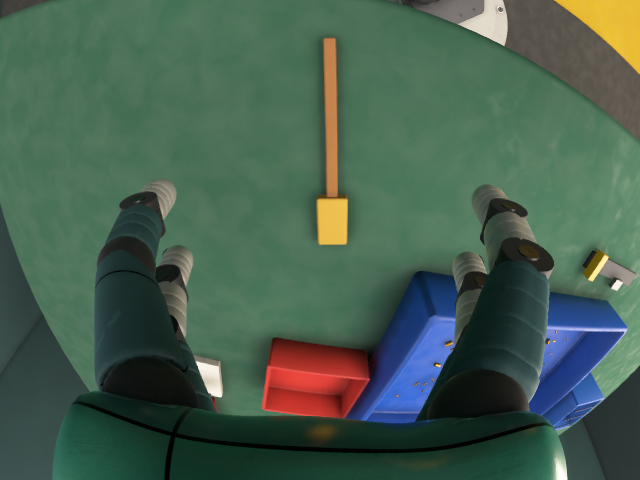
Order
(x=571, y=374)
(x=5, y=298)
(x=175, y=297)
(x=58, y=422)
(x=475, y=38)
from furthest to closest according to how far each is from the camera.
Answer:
1. (x=5, y=298)
2. (x=58, y=422)
3. (x=571, y=374)
4. (x=475, y=38)
5. (x=175, y=297)

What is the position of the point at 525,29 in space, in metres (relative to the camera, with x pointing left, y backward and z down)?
(-0.737, -0.728, -0.755)

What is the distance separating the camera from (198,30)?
241 millimetres

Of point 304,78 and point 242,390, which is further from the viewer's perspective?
point 242,390

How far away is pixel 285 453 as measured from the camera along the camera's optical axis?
2.8 centimetres

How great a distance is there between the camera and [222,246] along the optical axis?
1.246ft

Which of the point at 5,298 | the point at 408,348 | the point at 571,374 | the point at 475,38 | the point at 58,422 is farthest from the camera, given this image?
the point at 5,298

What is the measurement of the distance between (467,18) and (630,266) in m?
0.756

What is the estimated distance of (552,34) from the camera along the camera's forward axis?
28.16 inches

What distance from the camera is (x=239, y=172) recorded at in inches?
12.84

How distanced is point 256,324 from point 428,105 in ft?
1.268

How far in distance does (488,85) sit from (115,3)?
1.391 feet

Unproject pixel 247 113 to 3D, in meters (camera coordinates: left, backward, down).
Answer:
(0.075, -0.291, -0.131)

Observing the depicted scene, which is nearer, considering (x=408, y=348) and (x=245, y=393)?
(x=408, y=348)

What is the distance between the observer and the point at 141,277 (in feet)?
0.211

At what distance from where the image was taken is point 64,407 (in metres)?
1.060

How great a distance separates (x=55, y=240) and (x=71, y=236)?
0.171 feet

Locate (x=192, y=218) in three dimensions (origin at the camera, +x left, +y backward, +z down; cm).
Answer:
(16.0, -35.8, -2.7)

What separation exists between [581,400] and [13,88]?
122.8 centimetres

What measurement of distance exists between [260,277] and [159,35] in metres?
0.327

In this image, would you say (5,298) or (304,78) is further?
(5,298)

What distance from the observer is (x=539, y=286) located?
60 millimetres

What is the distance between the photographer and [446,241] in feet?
1.207
